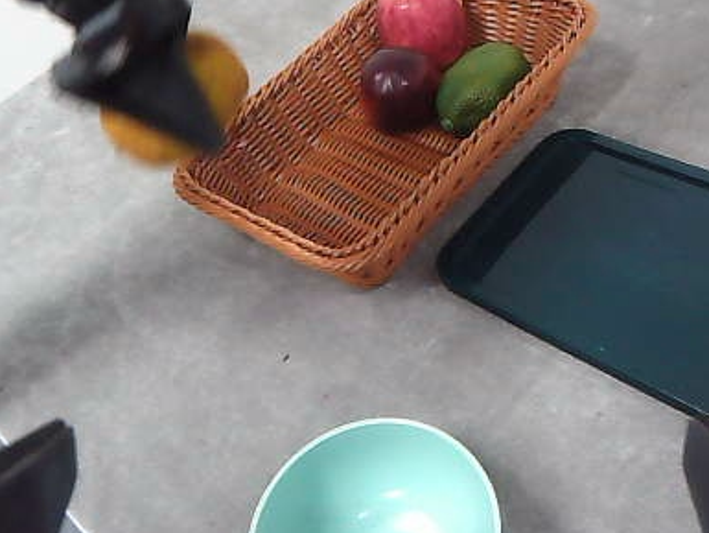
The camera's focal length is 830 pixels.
Which side of the fingers is the whole dark tray located at (695, 290) on, and how far over? No need to be exact. Answer in a sentence.
The arm's lateral step to align the jaws with the whole dark tray located at (695, 290) is 18 cm right.
Estimate how much forward motion is left before the fingertips draw even with the whole dark tray located at (695, 290). No need to be exact. Answer in a sentence.
Counting only the direction the gripper points, the whole dark tray located at (695, 290) is ahead of the jaw tips by 34 cm.
